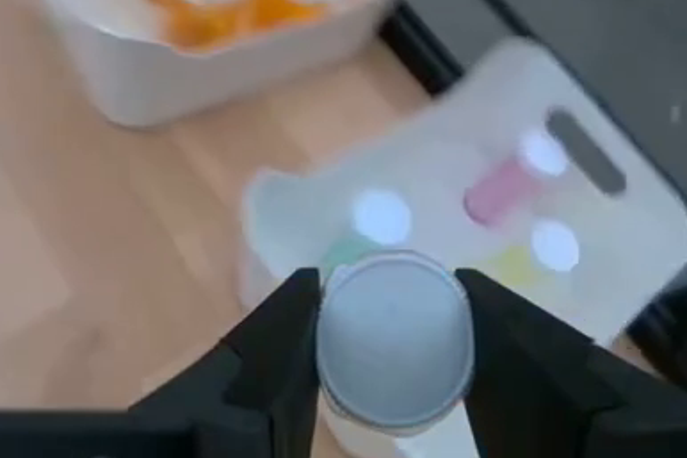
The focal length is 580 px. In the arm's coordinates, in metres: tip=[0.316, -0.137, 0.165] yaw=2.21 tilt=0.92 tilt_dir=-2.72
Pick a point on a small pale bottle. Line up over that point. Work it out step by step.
Small pale bottle: pixel (394, 341)
Spot straight below the gripper: (385, 313)
Gap right in the image ≈ -0.004 m
Gap up in the image ≈ -0.010 m
Image right, in the arm's axes = (cos(yaw), sin(yaw)) = (cos(2.21), sin(2.21)) = (-0.597, 0.803)
Image up, in the arm's axes = (-sin(yaw), cos(yaw)) = (-0.803, -0.597)
Move = gap right · image right + gap up · image up = -0.004 · (-0.597, 0.803) + (-0.010) · (-0.803, -0.597) = (0.010, 0.003) m
Goal = tip + move = (0.316, -0.137) + (0.010, 0.003) = (0.326, -0.134) m
Distance to move = √(0.010² + 0.003²) = 0.010 m
Lined up before the move (within 0.02 m)? 0.010 < 0.02, so yes
